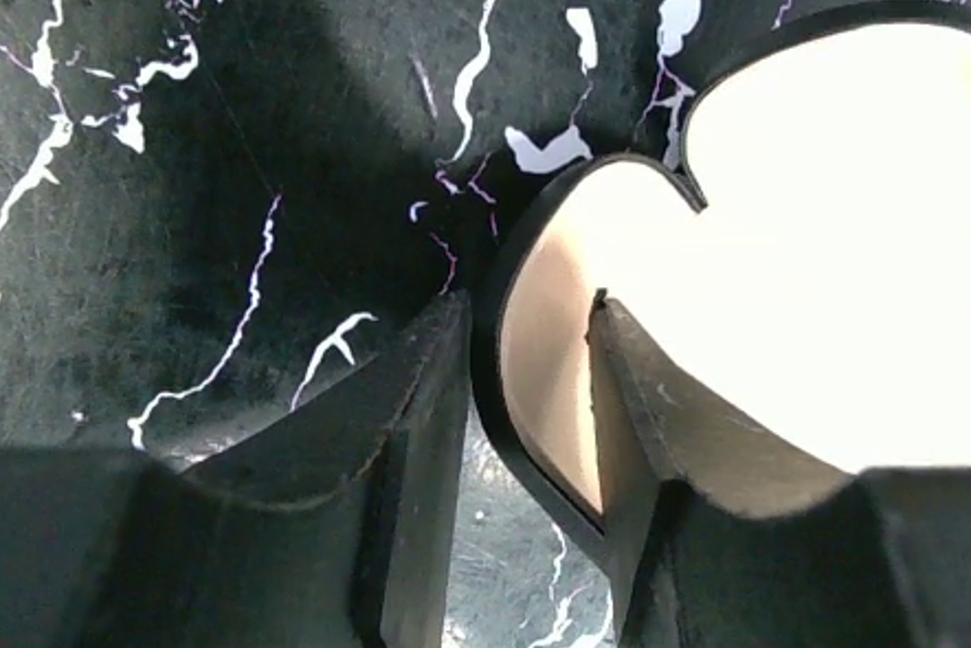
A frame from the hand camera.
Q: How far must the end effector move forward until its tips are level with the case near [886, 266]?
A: approx. 0.013 m
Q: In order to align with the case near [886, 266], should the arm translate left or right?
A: right
